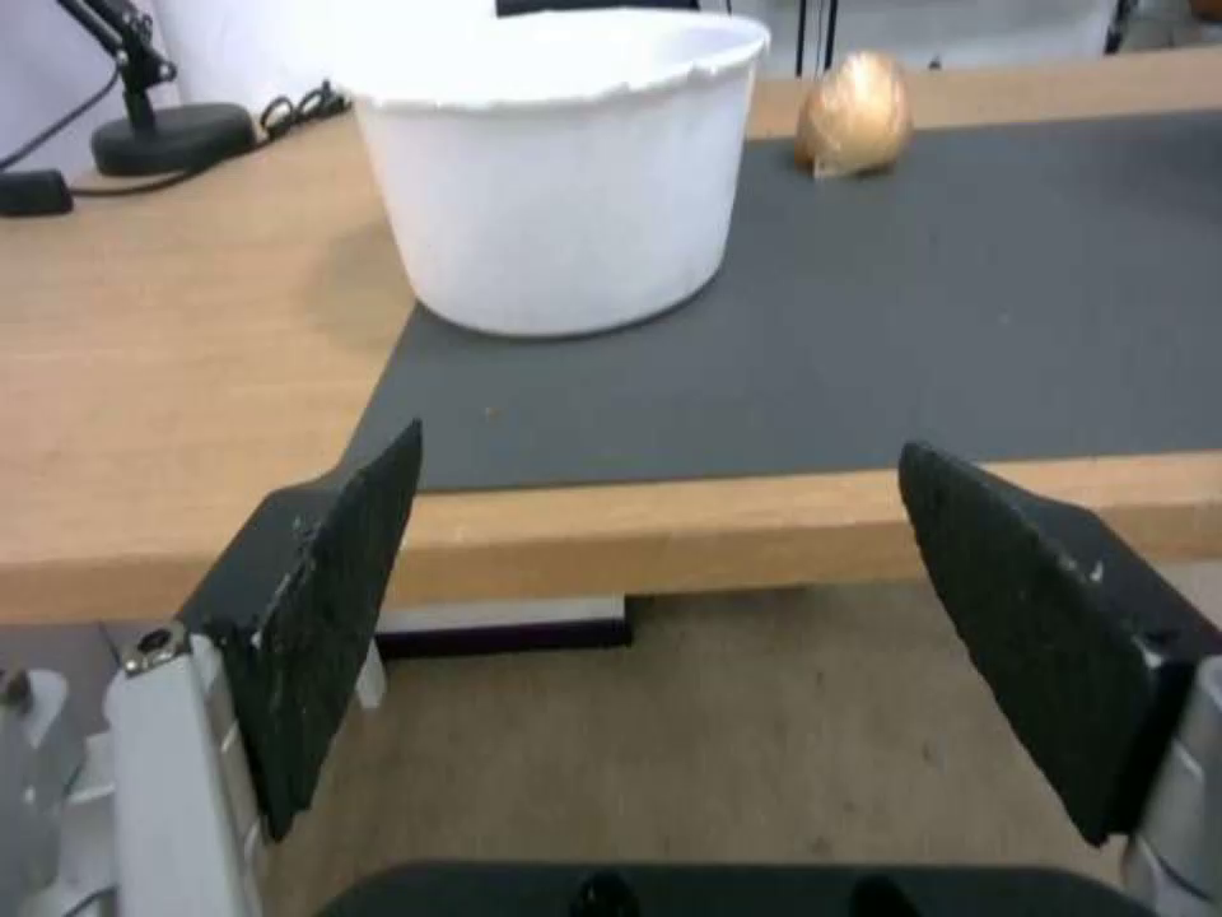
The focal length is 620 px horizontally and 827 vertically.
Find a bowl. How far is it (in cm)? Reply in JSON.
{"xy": [547, 166], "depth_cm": 26.4}
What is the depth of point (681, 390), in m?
0.29
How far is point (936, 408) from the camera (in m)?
0.27
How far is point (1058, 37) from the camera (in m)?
2.79
